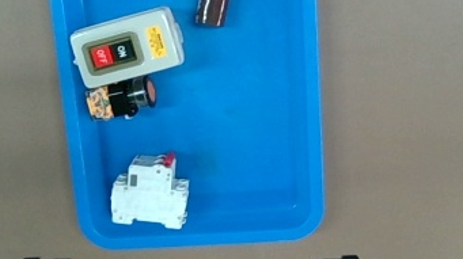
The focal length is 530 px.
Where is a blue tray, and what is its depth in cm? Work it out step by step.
Location: (236, 111)
Opposite edges: (63, 96), (319, 77)
Span in the image = √((319 - 63)² + (96 - 77)²) = 257 px
True span ≈ 26.2 cm
Depth = focal length · true span / span in the image = 530 · 26.2 / 257 = 54.0 cm
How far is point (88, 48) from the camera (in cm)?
50.4
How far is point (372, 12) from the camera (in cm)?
54.5
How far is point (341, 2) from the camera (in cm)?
54.4
